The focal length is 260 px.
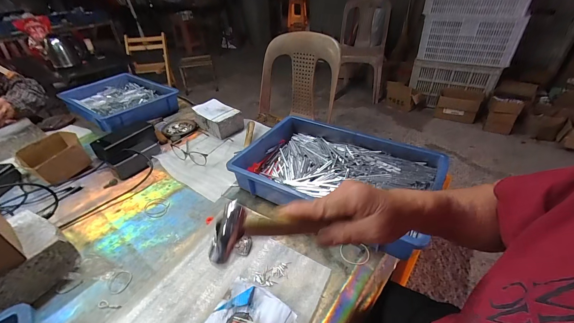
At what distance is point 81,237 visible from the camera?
20.50 inches

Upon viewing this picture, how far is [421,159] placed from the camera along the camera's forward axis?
1.956 ft

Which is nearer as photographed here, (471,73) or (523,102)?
(523,102)

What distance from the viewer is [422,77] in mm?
1642

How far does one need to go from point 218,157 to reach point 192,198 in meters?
0.163

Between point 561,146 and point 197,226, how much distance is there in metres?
1.740

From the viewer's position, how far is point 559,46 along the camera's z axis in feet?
4.553

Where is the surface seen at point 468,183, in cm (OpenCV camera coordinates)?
(88.6, 10.5, 125.7)

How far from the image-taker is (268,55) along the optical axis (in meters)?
1.122

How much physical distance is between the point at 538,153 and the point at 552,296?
1562 millimetres

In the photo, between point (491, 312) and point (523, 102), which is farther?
point (523, 102)

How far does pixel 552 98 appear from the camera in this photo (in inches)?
57.54

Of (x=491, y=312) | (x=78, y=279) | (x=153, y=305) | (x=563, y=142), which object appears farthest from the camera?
(x=563, y=142)

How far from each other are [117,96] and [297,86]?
2.401ft

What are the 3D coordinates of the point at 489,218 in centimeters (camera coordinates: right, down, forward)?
(23.1, 6.5, 29.3)

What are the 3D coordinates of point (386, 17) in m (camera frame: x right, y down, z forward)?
(0.658, -0.953, 1.702)

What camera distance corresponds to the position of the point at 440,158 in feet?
1.827

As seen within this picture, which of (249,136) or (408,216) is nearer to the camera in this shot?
(408,216)

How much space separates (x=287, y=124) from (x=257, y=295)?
1.533ft

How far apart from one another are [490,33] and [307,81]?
1.055 meters

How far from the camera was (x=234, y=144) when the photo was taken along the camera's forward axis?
76.3cm

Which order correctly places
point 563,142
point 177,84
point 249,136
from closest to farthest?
point 249,136 < point 563,142 < point 177,84

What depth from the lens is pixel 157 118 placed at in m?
0.906
